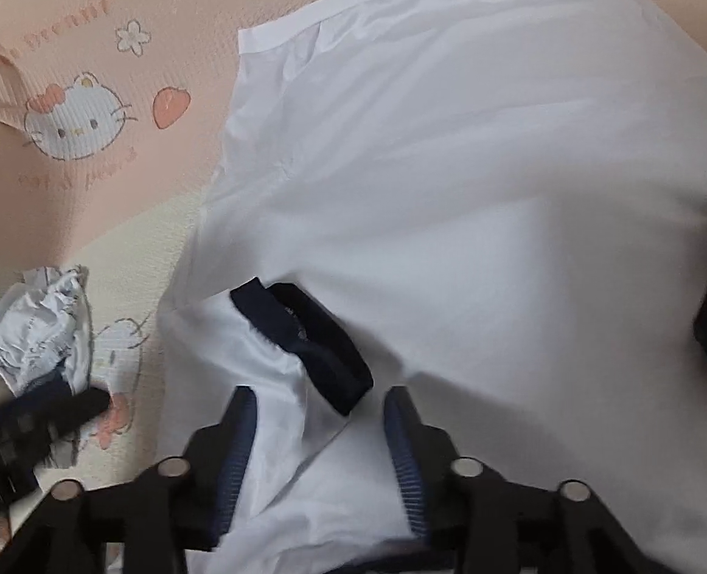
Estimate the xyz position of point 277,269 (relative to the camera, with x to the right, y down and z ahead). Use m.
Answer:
(-0.036, -0.009, 0.173)

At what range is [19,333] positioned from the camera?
0.921ft

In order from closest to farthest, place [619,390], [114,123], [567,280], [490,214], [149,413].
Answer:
[619,390], [567,280], [490,214], [149,413], [114,123]

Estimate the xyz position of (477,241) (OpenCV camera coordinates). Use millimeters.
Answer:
(51, -19, 146)

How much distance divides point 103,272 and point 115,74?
0.302 metres

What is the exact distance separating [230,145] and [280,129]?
45 mm

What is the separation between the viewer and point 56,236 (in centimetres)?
41.4

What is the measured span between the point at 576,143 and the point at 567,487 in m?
0.148

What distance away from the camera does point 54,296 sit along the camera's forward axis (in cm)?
30.1

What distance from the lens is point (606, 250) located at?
11.9 cm

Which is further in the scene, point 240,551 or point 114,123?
point 114,123

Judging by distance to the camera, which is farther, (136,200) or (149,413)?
(136,200)

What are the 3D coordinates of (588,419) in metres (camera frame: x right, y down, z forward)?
(0.078, 0.043, 0.099)

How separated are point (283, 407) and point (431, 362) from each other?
0.192 ft

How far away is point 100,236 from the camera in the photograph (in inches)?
14.06

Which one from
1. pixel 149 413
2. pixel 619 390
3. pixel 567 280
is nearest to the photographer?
pixel 619 390

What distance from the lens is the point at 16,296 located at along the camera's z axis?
12.03 inches

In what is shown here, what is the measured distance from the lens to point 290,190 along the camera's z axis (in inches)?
8.07

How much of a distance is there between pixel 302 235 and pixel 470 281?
0.084 m

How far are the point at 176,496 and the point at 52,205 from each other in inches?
22.35

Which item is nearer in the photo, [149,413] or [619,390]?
[619,390]

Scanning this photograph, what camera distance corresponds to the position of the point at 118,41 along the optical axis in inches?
13.42

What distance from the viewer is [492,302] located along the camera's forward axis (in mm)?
133
